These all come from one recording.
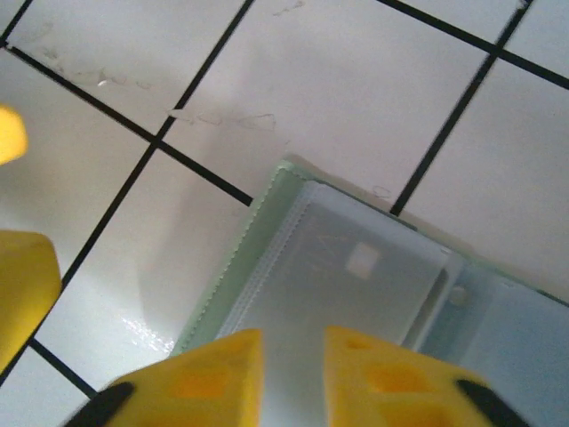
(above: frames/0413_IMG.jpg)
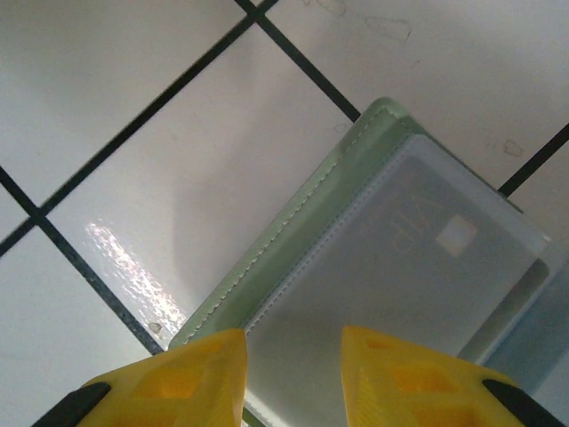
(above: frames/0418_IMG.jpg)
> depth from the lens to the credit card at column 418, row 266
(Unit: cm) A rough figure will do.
10
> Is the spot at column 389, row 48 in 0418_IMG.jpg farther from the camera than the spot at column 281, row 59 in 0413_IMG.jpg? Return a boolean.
false
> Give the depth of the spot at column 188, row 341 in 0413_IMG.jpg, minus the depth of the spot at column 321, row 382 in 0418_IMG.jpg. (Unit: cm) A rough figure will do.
3
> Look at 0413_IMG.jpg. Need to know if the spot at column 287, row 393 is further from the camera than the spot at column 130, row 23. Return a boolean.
false
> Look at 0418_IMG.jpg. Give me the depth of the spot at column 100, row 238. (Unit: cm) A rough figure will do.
12
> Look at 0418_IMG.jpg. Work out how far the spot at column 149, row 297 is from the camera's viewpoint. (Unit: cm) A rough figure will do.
11
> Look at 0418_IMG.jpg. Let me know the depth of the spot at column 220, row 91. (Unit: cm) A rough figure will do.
12
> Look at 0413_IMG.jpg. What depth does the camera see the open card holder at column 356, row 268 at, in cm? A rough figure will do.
12
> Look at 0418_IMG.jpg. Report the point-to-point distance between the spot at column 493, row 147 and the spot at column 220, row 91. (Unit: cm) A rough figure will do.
9
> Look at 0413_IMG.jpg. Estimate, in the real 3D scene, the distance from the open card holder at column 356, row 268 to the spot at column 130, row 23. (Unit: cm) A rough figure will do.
15
